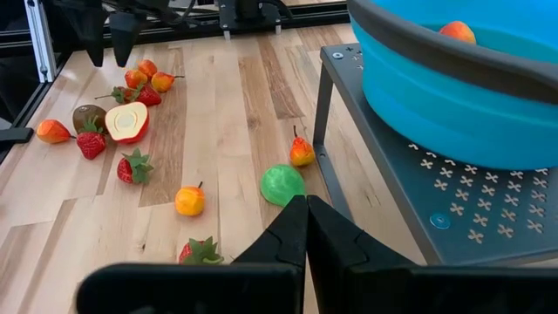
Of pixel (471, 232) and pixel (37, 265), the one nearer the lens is pixel (471, 232).
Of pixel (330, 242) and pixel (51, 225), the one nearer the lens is pixel (330, 242).
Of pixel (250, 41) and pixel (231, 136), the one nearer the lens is pixel (231, 136).
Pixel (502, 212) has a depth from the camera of 0.14 m.
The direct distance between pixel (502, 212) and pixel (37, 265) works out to 0.38 m.
